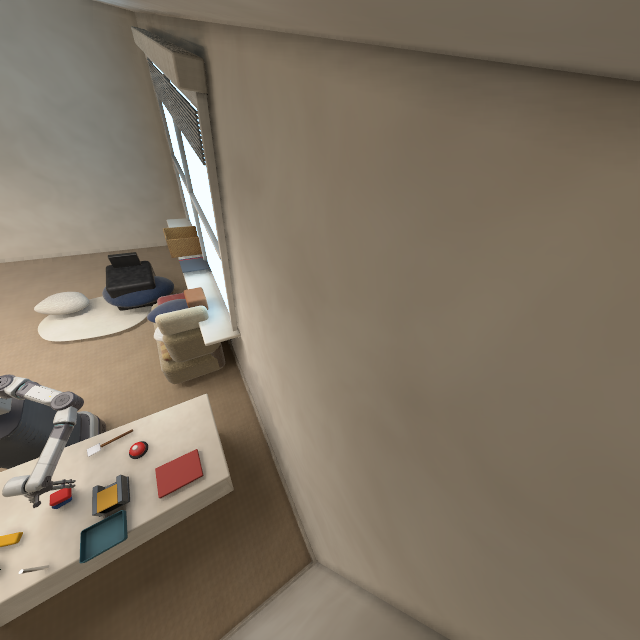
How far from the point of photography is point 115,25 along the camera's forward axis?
2.446 metres

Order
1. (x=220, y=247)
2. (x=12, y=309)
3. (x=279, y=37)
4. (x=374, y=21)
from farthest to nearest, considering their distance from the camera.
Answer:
(x=12, y=309) → (x=220, y=247) → (x=279, y=37) → (x=374, y=21)

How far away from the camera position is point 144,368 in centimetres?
266.3

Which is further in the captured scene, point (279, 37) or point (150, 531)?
point (150, 531)

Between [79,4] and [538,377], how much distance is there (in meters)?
4.572

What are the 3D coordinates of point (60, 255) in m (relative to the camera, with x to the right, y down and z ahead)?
(-4.009, -0.997, 3.567)

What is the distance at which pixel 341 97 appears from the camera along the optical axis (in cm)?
37.6

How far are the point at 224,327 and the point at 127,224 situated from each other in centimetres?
318.9

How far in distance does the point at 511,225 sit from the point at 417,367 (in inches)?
9.38

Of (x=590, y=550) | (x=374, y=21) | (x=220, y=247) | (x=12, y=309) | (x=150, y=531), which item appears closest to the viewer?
(x=374, y=21)

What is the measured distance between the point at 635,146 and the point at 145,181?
4.754 m

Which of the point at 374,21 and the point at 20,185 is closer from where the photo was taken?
the point at 374,21

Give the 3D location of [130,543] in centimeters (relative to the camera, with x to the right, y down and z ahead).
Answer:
(-126.8, 149.6, 154.5)

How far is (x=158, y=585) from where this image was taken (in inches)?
65.11

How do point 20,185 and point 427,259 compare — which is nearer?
point 427,259

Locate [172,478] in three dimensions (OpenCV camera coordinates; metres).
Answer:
(-0.905, 0.973, 1.417)

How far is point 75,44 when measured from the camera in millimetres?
2409

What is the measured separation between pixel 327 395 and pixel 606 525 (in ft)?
1.930

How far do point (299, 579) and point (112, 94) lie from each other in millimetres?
5249

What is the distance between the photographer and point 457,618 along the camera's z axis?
0.482m

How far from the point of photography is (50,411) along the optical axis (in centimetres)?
169.7

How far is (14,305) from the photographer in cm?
289.6

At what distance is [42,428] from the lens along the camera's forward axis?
1571mm
